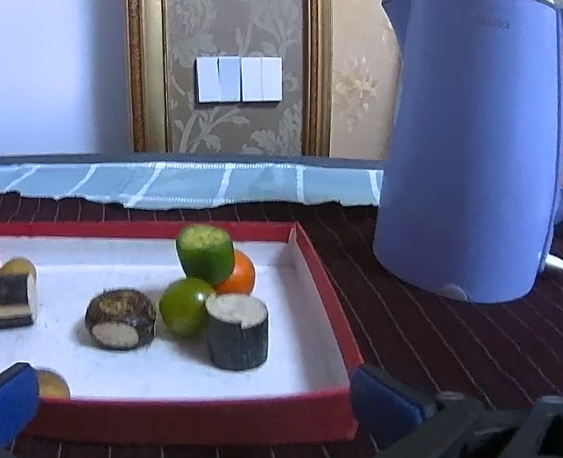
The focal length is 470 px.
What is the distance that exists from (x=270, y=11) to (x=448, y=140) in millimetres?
699

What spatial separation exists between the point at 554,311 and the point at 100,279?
0.342 m

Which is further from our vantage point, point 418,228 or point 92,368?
point 418,228

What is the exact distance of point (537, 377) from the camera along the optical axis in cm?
24.7

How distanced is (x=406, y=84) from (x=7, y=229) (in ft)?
1.078

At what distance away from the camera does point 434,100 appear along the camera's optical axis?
320 millimetres

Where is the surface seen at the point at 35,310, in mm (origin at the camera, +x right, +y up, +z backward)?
(-155, -52, -272)

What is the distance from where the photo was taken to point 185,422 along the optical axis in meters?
0.181

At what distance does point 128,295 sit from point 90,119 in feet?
2.628

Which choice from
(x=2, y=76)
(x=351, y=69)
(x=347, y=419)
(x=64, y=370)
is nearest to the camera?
(x=347, y=419)

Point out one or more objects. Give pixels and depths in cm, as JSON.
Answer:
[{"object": "red tray", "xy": [326, 301], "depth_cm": 27.6}]

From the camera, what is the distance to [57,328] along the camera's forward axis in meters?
0.265

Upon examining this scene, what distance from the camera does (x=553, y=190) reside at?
33.1 cm

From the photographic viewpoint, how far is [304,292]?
0.312 m

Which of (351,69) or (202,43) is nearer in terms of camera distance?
(202,43)

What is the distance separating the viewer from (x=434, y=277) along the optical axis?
34.2 centimetres

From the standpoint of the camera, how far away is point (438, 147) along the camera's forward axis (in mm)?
325

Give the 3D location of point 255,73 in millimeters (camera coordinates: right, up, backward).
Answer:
(-45, 310, -924)
